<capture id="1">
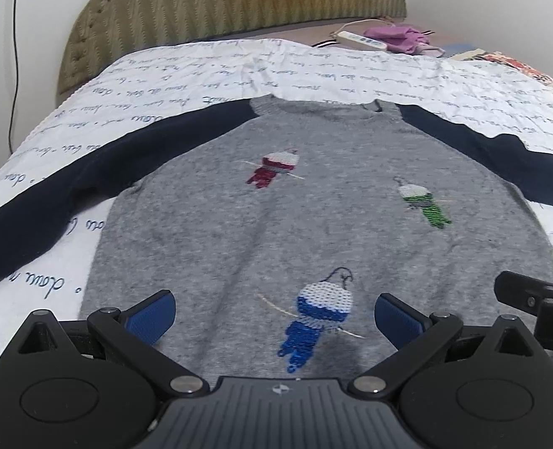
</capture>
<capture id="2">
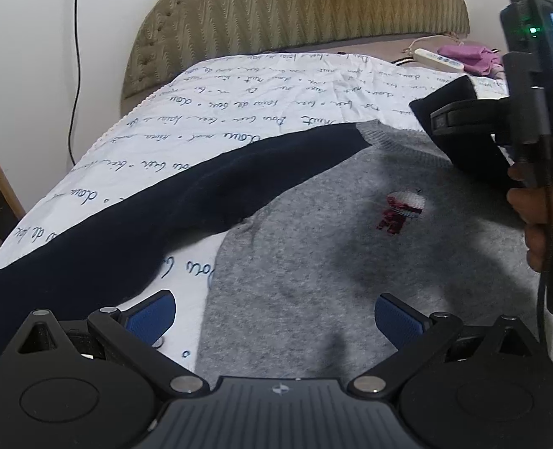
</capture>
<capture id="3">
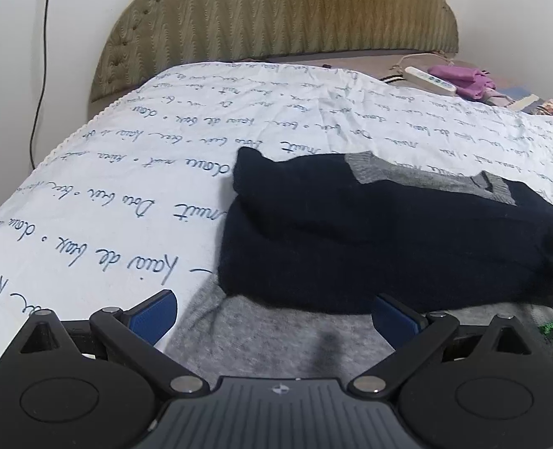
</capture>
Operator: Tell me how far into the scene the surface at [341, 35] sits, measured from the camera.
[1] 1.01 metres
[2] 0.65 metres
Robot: 1
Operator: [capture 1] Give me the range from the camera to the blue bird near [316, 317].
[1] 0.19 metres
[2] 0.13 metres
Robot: 1
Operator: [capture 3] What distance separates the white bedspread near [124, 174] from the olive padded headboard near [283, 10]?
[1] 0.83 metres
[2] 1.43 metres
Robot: 1
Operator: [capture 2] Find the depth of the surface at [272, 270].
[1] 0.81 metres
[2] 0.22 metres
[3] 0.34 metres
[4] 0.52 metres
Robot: 2
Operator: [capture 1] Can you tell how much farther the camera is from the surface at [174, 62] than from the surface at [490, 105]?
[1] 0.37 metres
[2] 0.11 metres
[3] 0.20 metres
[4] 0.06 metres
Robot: 2
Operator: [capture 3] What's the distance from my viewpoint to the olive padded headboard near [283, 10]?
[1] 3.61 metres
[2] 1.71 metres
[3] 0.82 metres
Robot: 3
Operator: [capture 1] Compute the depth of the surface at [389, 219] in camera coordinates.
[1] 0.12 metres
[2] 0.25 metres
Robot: 2
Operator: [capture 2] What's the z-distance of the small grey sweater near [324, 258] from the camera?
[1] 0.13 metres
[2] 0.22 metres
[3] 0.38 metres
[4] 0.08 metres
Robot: 2
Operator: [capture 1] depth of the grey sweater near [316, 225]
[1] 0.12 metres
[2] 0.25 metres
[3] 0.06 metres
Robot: 2
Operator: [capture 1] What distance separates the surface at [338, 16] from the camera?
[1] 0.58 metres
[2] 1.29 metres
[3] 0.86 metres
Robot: 2
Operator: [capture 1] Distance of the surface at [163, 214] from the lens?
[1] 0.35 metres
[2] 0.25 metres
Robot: 2
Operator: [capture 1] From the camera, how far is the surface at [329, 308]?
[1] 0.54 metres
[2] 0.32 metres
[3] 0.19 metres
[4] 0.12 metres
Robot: 3
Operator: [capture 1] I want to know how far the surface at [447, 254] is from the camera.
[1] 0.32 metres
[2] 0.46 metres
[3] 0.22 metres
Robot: 3
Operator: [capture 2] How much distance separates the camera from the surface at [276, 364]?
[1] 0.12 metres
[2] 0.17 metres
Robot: 2
